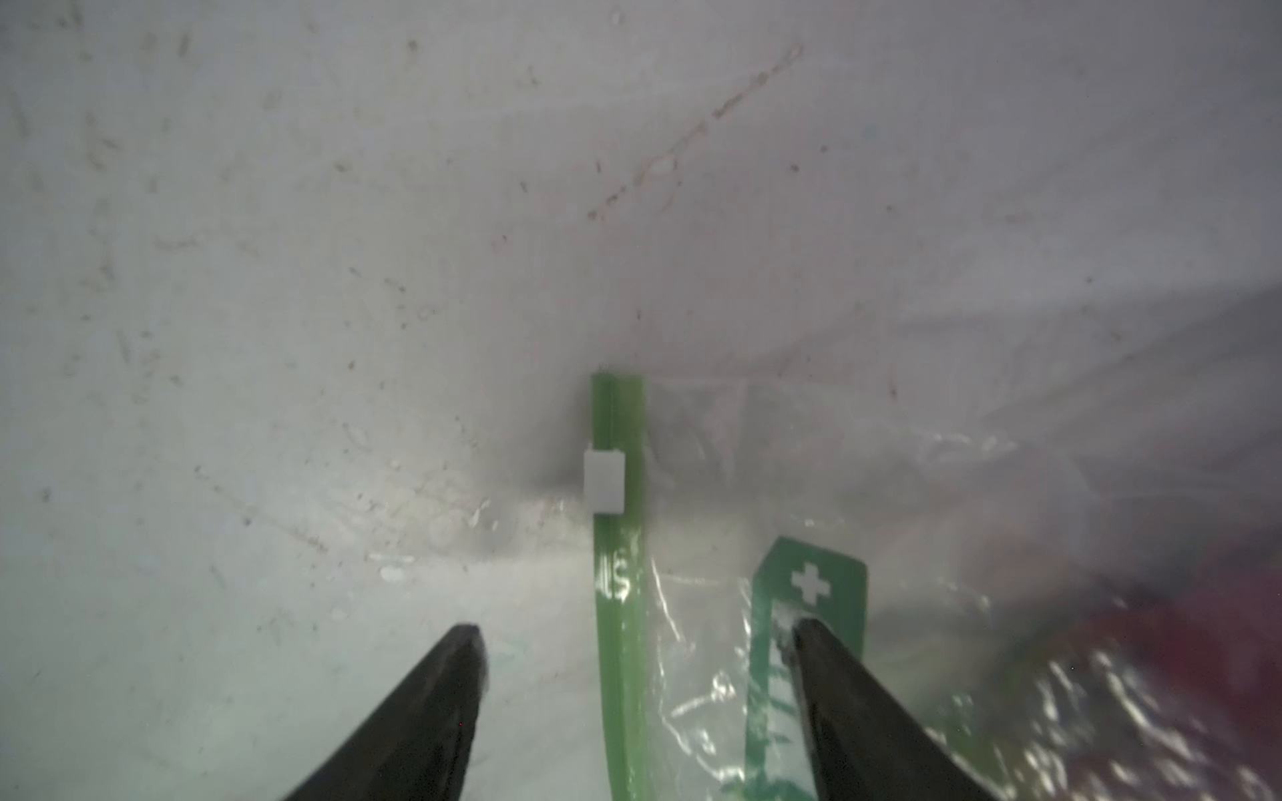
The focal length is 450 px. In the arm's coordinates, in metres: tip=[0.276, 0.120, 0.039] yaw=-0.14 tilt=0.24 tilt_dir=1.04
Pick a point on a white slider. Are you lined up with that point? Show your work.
White slider: pixel (605, 482)
Spot straight below the gripper: (626, 564)
Error right in the picture ≈ -0.005 m
Error up in the picture ≈ 0.024 m
Picture right, in the arm's axes = (cos(yaw), sin(yaw)) = (cos(-0.14), sin(-0.14)) = (0.990, -0.140)
Picture up, in the arm's axes = (-sin(yaw), cos(yaw)) = (0.140, 0.990)
Move = error right × picture right + error up × picture up = -0.005 × (0.990, -0.140) + 0.024 × (0.140, 0.990) = (-0.002, 0.024) m
Goal = tip + move = (0.276, 0.120) + (-0.002, 0.024) = (0.274, 0.144) m
Distance to move = √((-0.002)² + 0.024²) = 0.024 m
Lined up (within 0.02 m)? 0.024 ≥ 0.02, so no
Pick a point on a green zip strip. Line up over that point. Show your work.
Green zip strip: pixel (619, 665)
Spot straight below the gripper: (626, 564)
Error right in the picture ≈ -0.003 m
Error up in the picture ≈ -0.032 m
Picture right, in the arm's axes = (cos(yaw), sin(yaw)) = (cos(-0.14), sin(-0.14)) = (0.990, -0.140)
Picture up, in the arm's axes = (-sin(yaw), cos(yaw)) = (0.140, 0.990)
Move = error right × picture right + error up × picture up = -0.003 × (0.990, -0.140) + (-0.032) × (0.140, 0.990) = (-0.007, -0.031) m
Goal = tip + move = (0.276, 0.120) + (-0.007, -0.031) = (0.269, 0.089) m
Distance to move = √((-0.007)² + (-0.031)²) = 0.032 m
Already lined up (within 0.02 m)? 0.032 ≥ 0.02, so no
